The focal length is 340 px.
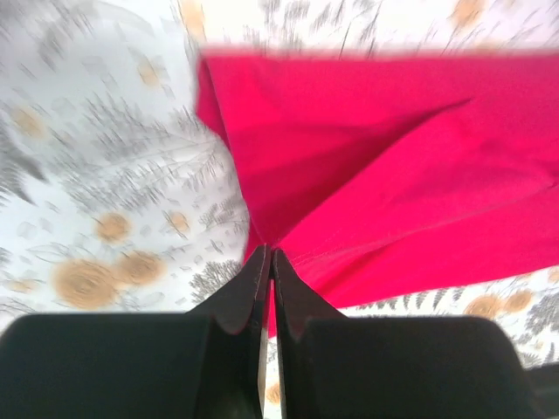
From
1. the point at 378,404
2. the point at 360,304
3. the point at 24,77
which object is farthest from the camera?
the point at 360,304

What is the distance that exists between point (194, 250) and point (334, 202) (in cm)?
11.0

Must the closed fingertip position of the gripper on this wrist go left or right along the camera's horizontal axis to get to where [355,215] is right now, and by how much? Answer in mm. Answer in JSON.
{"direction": "right", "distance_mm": 62}

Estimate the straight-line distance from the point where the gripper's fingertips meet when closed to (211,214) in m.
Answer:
0.107

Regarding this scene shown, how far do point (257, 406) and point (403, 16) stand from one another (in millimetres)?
226

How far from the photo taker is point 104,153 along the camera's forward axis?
0.215m

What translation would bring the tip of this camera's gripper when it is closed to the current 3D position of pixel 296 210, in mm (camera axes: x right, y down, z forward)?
(19, -19, 100)

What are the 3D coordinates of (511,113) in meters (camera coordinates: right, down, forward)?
(0.168, -0.069, 0.238)

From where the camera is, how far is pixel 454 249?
293 millimetres

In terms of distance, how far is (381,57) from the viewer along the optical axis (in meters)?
0.216

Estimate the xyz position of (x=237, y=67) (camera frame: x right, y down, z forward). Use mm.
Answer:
(-21, -86, 202)

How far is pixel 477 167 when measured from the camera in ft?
0.824

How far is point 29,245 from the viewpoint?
23.4cm

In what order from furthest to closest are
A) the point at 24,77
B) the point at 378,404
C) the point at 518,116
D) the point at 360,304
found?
the point at 360,304, the point at 518,116, the point at 24,77, the point at 378,404

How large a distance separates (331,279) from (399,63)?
166 mm

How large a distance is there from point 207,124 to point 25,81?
10.3 centimetres

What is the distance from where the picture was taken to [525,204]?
0.283 meters

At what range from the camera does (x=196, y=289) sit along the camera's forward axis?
27.3cm

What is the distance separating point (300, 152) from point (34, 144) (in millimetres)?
166

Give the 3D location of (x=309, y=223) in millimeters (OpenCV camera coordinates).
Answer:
(27, 8, 251)

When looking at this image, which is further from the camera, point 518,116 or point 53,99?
point 518,116

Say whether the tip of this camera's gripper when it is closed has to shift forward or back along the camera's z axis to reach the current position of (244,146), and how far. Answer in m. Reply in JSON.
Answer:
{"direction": "forward", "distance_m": 0.073}

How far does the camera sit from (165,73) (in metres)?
0.200

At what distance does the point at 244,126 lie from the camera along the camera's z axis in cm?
21.6

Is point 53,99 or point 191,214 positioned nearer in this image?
point 53,99

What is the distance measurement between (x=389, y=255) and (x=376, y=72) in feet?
0.468

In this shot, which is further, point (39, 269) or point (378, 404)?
point (39, 269)
